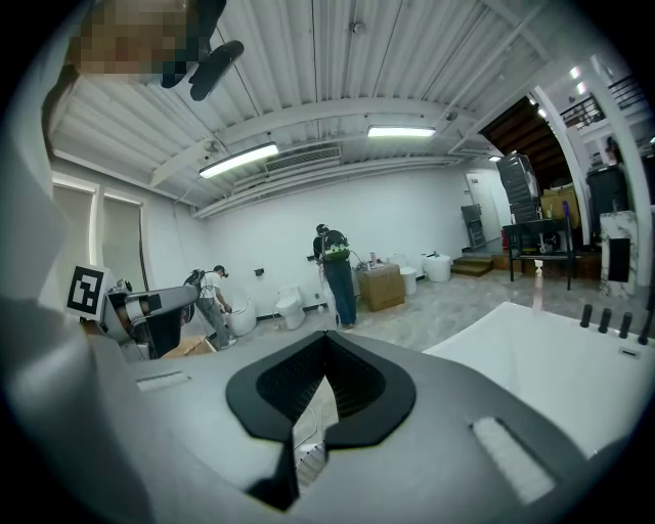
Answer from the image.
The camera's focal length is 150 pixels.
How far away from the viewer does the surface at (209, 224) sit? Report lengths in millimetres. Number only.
2920

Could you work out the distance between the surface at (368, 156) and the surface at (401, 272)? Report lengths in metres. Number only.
2.425

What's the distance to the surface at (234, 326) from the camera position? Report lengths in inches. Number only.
90.8

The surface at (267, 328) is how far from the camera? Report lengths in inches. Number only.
99.3

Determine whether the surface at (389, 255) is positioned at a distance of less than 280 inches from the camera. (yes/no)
yes

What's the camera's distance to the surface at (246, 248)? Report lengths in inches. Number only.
116.1

